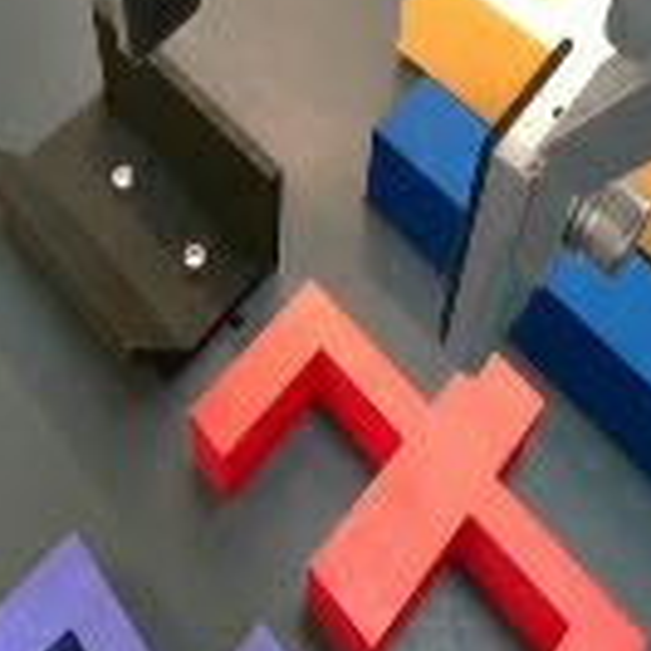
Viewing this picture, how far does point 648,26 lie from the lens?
98 mm

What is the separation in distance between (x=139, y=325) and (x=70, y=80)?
14.5 centimetres

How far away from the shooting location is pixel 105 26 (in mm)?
352

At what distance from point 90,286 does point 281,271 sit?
0.295ft

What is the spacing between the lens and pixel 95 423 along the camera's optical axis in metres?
0.31

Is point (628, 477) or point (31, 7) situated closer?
point (628, 477)

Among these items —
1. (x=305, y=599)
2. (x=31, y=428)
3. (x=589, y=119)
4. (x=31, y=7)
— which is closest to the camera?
(x=589, y=119)

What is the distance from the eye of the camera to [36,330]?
33.1 centimetres

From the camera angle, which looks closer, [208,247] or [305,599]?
[305,599]

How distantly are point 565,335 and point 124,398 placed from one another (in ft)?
0.60

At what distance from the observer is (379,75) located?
41.0 cm

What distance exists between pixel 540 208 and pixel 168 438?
226mm

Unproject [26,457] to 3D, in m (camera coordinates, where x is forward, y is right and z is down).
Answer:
(0.305, -0.123, 0.041)

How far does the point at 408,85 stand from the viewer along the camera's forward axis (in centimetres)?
40.9

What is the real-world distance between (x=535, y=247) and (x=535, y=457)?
21.5 cm

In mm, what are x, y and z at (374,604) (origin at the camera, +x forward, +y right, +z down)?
(261, 16, 71)

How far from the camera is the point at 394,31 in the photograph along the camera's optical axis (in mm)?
425

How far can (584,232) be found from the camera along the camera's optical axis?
0.12 m

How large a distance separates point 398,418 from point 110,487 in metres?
0.12

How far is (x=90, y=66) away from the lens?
40.1cm

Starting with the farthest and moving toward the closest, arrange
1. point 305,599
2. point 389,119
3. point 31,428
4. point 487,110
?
point 487,110
point 389,119
point 31,428
point 305,599

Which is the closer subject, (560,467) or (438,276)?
(560,467)

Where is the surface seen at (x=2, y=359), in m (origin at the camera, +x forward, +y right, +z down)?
(0.323, -0.141, 0.011)
